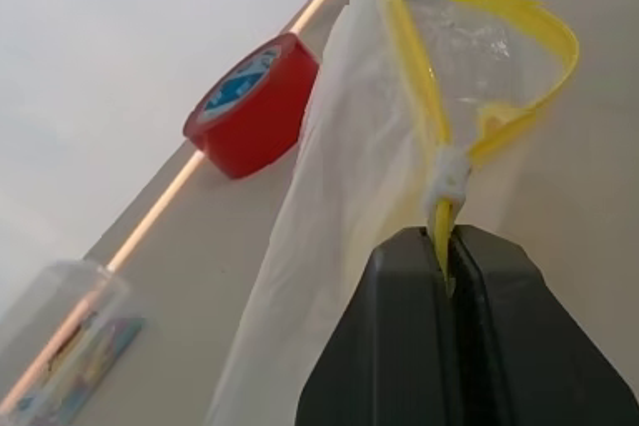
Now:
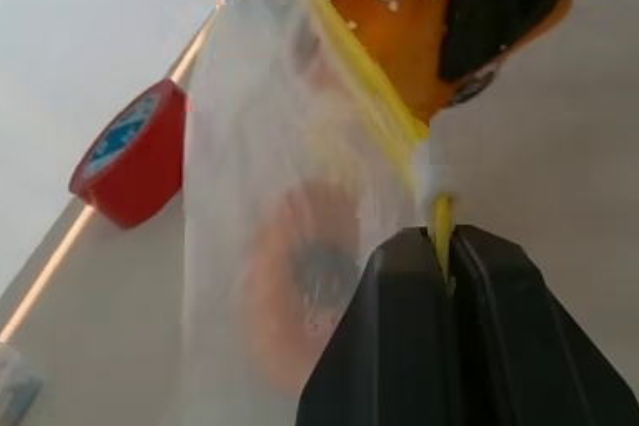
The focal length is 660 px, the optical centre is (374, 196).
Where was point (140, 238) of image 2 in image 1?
[248, 190]
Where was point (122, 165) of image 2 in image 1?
[235, 117]
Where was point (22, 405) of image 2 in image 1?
[123, 340]
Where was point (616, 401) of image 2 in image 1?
on the gripper
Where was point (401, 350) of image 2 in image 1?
on the gripper
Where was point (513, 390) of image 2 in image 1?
on the gripper
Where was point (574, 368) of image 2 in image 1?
on the gripper
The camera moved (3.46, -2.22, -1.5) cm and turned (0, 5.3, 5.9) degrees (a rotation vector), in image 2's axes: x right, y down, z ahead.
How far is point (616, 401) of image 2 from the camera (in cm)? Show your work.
Same point in image 1: it moves with the camera, so can't triangulate
Depth by eye ≈ 6.5 cm
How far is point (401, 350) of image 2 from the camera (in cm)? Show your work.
Same point in image 1: it moves with the camera, so can't triangulate
Depth by eye ≈ 6.8 cm
